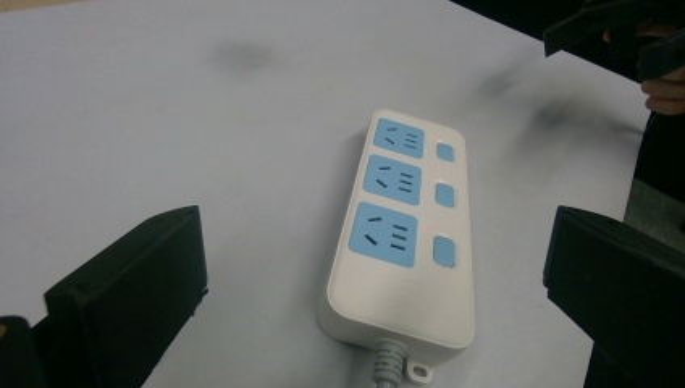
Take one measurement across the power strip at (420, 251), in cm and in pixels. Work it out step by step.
Physical size ~ 6.7 cm
Edge pixels: (342, 230), (470, 265)
Size in pixels = sqrt((470 - 342)**2 + (265 - 230)**2) = 133 px
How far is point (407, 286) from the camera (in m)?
0.162
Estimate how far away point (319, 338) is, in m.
0.167
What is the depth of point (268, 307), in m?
0.172
